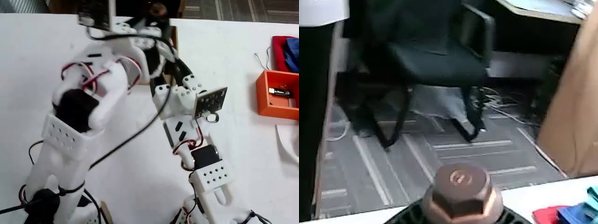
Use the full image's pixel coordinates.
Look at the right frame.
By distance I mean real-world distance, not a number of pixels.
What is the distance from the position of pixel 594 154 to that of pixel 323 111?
4.329 feet

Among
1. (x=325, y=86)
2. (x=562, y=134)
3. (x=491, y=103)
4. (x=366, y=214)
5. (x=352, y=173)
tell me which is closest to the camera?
(x=366, y=214)

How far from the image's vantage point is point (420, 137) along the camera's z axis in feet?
6.126

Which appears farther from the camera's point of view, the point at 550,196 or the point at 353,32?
the point at 353,32

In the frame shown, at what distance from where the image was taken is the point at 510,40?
2.201 m

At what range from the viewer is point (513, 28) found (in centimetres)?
216.2

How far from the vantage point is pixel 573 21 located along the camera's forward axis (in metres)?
1.843

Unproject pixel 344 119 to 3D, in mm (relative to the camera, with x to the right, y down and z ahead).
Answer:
(-462, 32, 1869)

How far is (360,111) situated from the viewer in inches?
76.15

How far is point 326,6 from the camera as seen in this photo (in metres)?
0.805

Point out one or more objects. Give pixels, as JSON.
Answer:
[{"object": "copper bolt", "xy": [461, 191]}]

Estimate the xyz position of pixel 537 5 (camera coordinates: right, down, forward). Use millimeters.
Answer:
(400, -475, 1846)

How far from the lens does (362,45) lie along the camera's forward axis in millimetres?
1818

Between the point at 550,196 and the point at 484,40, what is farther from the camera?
the point at 484,40

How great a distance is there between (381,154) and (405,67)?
0.376m

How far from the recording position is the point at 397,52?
170.9 cm

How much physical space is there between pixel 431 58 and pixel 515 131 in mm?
640

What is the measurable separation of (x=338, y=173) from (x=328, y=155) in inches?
4.48
